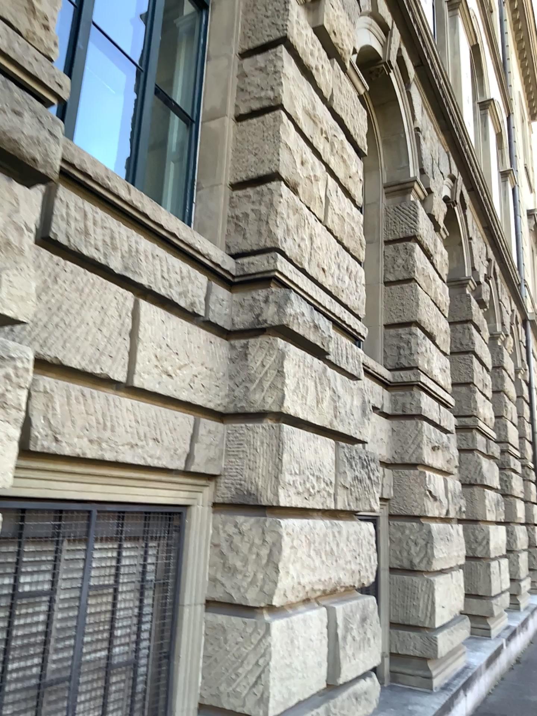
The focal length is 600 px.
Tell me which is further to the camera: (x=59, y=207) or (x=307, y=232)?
(x=307, y=232)

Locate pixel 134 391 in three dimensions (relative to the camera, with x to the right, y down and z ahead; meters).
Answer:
(-0.64, 0.20, 2.84)

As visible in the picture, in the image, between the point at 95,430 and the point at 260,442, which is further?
the point at 260,442

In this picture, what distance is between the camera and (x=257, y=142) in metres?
3.85

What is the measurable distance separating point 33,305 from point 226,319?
141cm

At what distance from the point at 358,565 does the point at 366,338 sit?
1.79 m

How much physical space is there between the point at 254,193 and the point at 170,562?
2259 mm

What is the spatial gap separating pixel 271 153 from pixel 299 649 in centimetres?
298

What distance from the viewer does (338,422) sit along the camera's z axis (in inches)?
159

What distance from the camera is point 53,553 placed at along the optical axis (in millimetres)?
2611

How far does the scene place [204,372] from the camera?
3328 millimetres

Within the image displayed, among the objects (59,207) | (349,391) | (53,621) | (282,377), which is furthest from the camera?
(349,391)

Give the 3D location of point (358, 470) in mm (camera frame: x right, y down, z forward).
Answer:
(639, 843, 4195)

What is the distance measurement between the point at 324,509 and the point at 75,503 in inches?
59.9

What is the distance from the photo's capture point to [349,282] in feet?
15.2

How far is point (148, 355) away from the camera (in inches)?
116

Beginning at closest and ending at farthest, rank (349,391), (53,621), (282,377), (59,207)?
(59,207), (53,621), (282,377), (349,391)

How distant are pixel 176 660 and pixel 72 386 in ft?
5.27

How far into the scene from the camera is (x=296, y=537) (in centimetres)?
338

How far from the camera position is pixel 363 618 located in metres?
4.03

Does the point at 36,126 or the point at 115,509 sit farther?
the point at 115,509

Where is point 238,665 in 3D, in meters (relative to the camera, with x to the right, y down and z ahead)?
(-0.15, 1.60, 3.02)

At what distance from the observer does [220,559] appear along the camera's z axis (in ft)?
10.5
